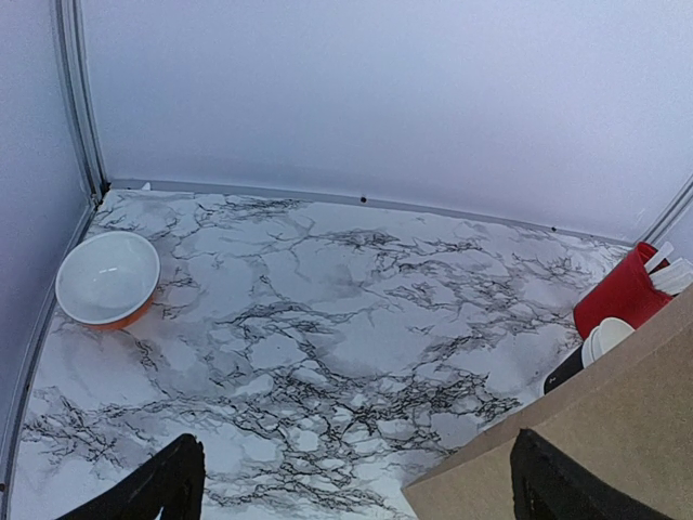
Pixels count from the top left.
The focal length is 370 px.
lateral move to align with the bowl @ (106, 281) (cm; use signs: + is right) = -27
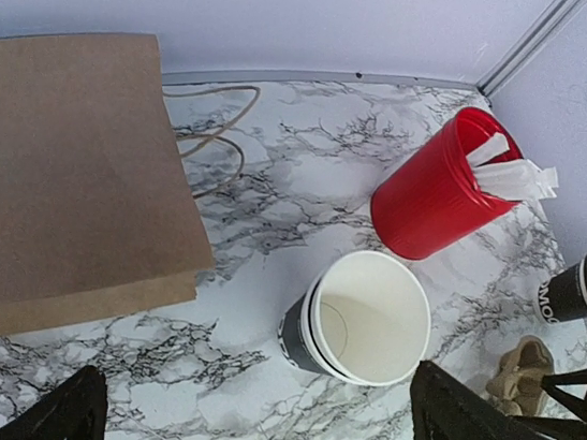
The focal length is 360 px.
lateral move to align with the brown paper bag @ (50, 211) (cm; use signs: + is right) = -13
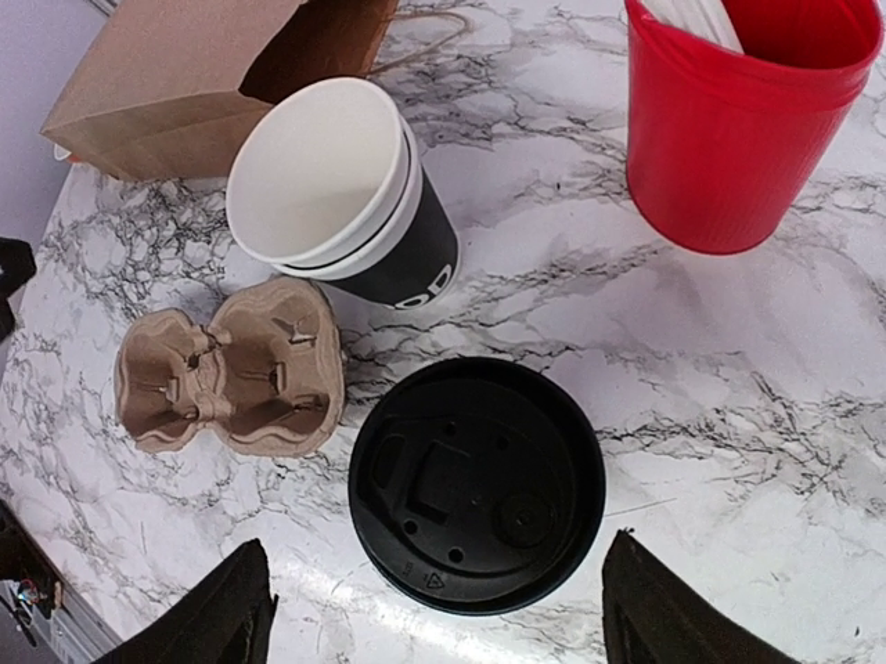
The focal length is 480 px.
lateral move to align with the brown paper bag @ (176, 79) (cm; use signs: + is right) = -17
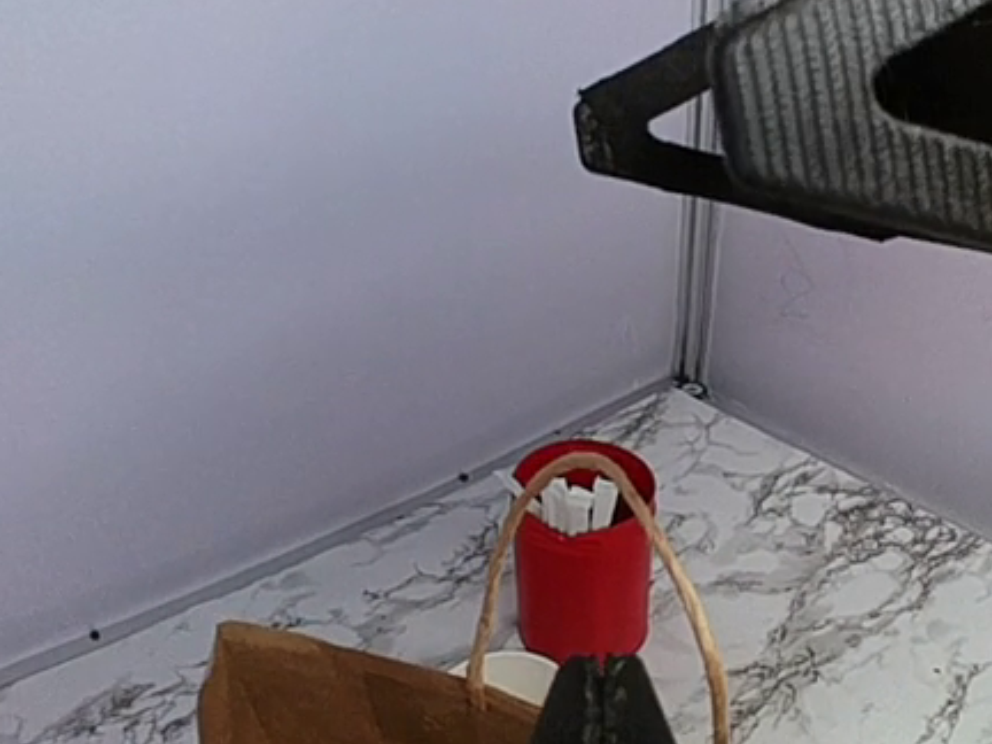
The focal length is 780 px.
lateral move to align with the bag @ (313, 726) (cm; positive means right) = -10
